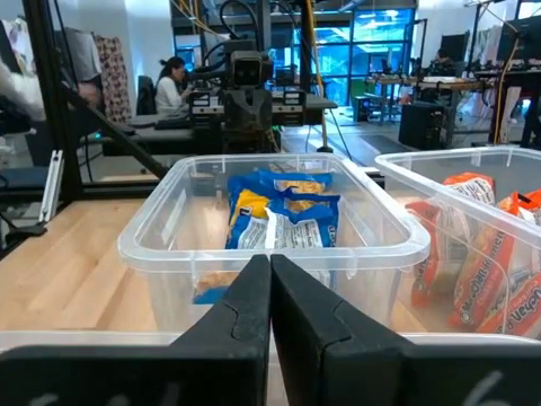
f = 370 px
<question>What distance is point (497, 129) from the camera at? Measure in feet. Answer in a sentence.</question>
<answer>It's 13.2 ft away.</answer>
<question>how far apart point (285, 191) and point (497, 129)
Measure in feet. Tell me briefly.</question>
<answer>Somewhere around 14.4 ft.</answer>
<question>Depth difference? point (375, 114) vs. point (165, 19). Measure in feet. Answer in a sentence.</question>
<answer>I'd say 3.7 ft.</answer>
